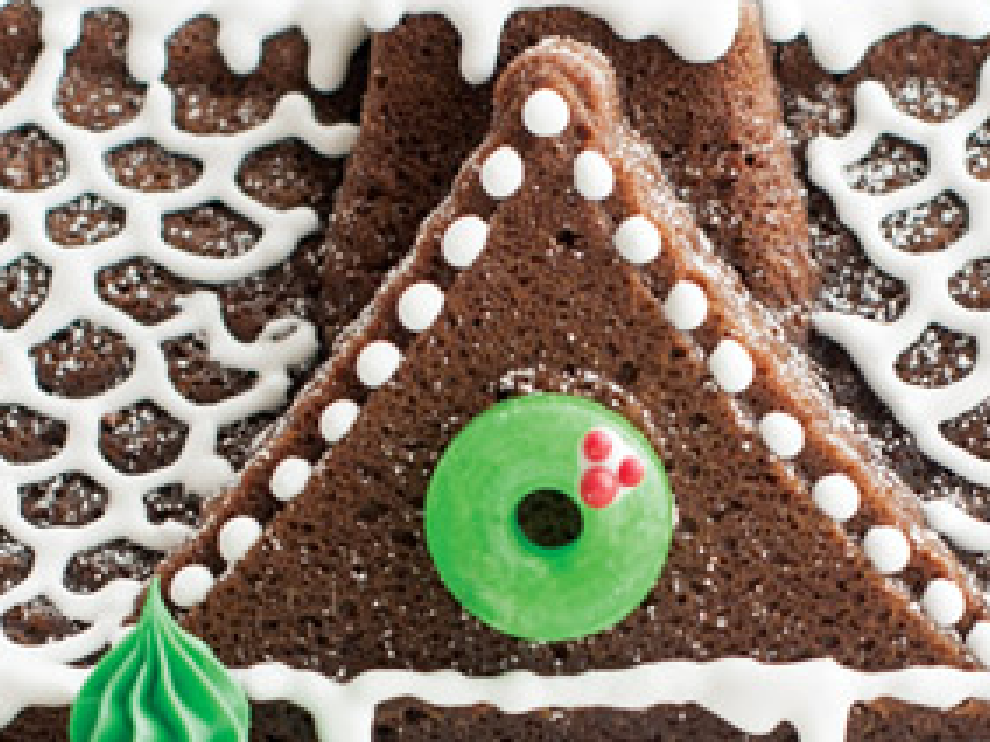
<question>Now find how far the green icing wreath @ (x=550, y=516) is from the gingerbread house cake @ (x=662, y=575).</question>
<answer>1.4 centimetres.</answer>
<question>If I'm looking through this camera, how far away is the green icing wreath @ (x=550, y=516)?
A: 16.4 centimetres
B: 92.1 centimetres
C: 51.8 centimetres
D: 29.1 centimetres</question>
<answer>C</answer>
<question>Is distance camera to the point at (x=173, y=222) smaller than 70 centimetres?
A: No
B: Yes</question>
<answer>B</answer>
<question>How far back from the lens is the gingerbread house cake @ (x=662, y=575)?
A: 52.1 centimetres
B: 28.0 centimetres</question>
<answer>A</answer>
